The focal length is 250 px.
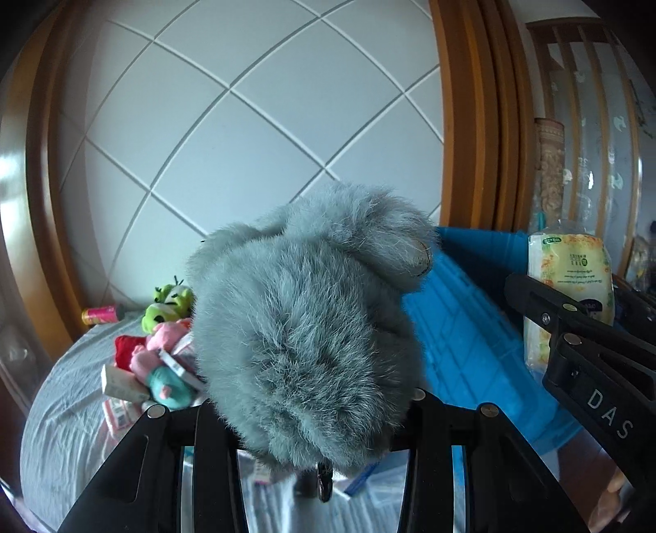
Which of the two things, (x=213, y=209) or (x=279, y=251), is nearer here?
(x=279, y=251)

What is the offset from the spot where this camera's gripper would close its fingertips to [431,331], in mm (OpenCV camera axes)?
(186, 53, 269)

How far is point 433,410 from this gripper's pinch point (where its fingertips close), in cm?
7.3

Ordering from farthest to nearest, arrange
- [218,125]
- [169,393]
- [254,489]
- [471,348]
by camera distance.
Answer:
[218,125], [169,393], [254,489], [471,348]

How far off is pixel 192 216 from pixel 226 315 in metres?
0.83

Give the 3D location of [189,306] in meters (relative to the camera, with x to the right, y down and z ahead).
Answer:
(-0.412, 0.080, 0.698)

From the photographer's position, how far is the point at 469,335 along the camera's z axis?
27.1cm

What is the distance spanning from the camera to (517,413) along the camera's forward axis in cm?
15.7

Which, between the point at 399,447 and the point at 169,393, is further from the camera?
the point at 169,393

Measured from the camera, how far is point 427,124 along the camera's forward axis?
76.0 cm

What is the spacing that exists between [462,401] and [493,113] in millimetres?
956

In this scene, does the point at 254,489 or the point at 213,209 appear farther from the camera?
the point at 213,209

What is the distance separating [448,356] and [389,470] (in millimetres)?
226

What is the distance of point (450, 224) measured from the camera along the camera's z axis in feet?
2.73

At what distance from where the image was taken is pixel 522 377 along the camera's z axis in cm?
16.6

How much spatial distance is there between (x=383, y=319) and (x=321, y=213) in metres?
0.04

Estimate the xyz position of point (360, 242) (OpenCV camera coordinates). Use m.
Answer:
(0.011, -0.011, 0.072)

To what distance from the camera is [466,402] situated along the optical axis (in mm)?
258

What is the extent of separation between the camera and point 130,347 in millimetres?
505

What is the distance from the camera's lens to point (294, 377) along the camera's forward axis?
0.06 m

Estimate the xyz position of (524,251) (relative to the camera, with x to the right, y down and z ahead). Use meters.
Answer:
(0.594, -0.084, 0.571)

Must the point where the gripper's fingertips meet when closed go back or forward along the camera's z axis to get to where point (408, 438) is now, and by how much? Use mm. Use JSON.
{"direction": "back", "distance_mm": 65}

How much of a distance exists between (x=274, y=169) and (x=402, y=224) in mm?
774

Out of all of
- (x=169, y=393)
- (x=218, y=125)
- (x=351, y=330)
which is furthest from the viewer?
(x=218, y=125)

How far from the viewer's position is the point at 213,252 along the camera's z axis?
0.08m

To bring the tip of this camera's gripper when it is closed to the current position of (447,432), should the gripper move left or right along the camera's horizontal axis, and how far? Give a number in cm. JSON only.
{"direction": "right", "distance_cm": 3.5}

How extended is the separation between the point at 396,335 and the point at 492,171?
98.6 centimetres
